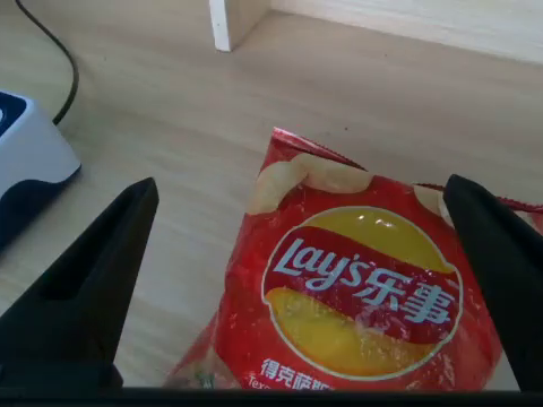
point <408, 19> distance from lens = 32.9 cm
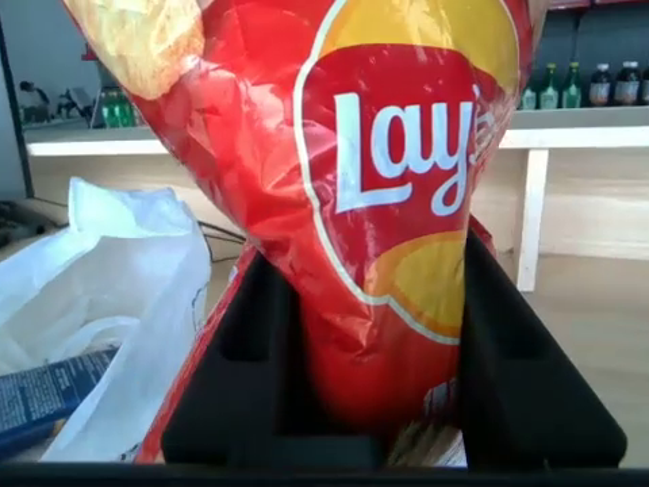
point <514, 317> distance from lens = 8.5 cm
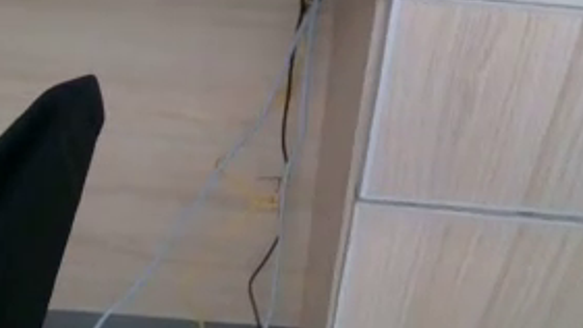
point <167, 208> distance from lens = 102.0 cm
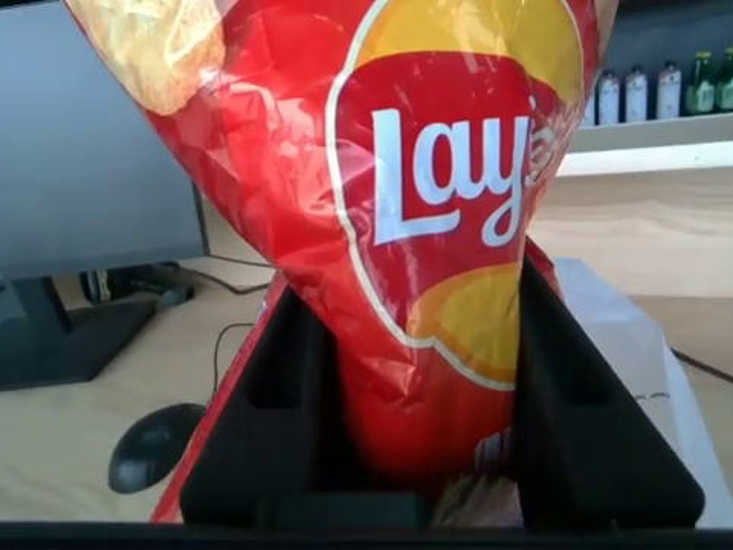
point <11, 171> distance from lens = 51.5 cm
